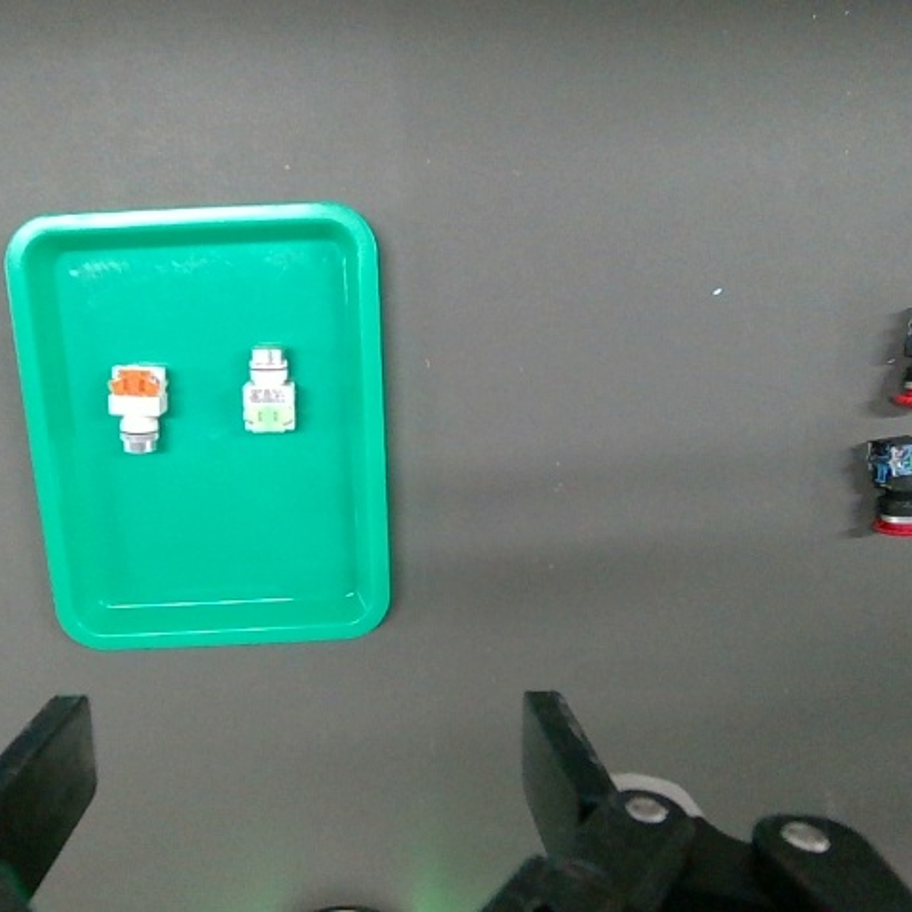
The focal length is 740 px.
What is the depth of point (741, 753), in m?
0.652
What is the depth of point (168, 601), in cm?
60.9
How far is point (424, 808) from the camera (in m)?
0.660
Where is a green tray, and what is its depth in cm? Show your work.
Pixel: (227, 536)
Opposite edges: (189, 209), (211, 643)
Span in the image = √((211 - 189)² + (643 - 209)²) = 435 px
True span ≈ 33.2 cm
Depth = focal length × true span / span in the image = 740 × 33.2 / 435 = 56.5 cm
